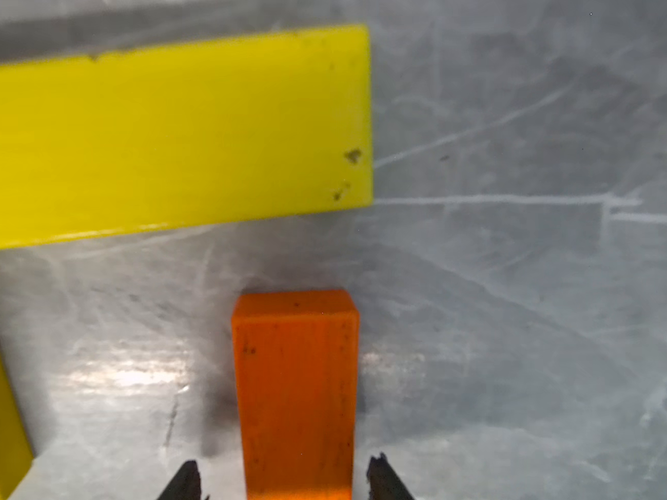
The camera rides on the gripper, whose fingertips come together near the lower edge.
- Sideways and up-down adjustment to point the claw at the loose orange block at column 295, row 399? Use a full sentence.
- For the TCP to aim directly at the loose orange block at column 295, row 399, the required in-plane correction is 0.001 metres to the right and 0.028 metres up.
